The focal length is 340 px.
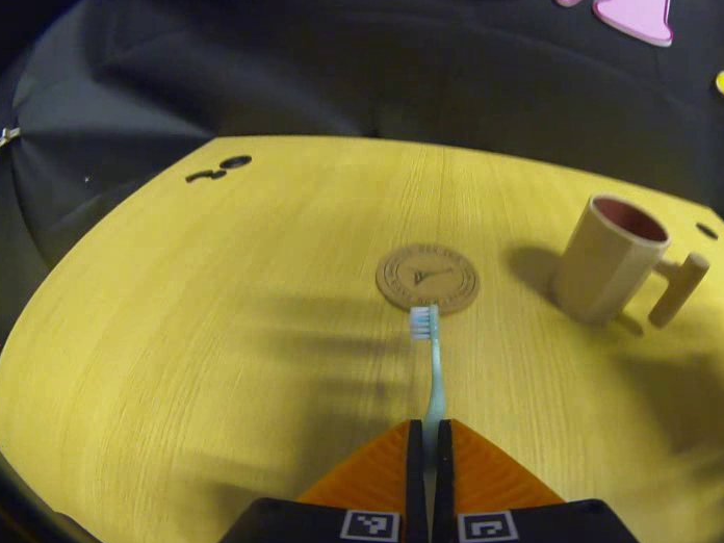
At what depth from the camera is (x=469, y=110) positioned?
45.7 centimetres

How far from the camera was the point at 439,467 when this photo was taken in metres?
0.097

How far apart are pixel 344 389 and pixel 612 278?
0.691 feet

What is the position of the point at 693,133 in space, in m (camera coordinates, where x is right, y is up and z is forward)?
(0.565, 0.299, 0.315)

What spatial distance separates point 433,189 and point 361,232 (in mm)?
146

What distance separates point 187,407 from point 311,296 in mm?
138

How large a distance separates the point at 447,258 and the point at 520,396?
16.2 centimetres

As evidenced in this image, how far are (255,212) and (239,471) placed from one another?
30.2cm

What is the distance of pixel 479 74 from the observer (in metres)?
0.392

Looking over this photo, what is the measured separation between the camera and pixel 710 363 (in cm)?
17.8

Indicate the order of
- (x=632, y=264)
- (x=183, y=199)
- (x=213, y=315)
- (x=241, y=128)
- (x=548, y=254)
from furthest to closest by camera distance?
(x=241, y=128)
(x=183, y=199)
(x=548, y=254)
(x=213, y=315)
(x=632, y=264)

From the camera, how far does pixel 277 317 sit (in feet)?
0.814

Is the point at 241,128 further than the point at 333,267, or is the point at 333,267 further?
the point at 241,128

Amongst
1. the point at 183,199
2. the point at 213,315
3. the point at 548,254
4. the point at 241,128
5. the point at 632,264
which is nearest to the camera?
the point at 632,264

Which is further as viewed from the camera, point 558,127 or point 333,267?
point 558,127

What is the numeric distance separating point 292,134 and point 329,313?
18.30 inches

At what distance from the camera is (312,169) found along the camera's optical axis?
1.529ft

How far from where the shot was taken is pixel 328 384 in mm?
204

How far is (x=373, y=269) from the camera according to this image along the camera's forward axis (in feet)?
0.962

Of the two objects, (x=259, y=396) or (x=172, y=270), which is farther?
(x=172, y=270)

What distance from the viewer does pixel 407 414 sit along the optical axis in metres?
0.185

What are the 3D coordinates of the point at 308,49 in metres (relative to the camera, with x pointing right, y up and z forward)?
(-0.108, 0.388, 0.407)

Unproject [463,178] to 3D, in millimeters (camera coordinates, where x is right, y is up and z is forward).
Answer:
(143, 157, 452)
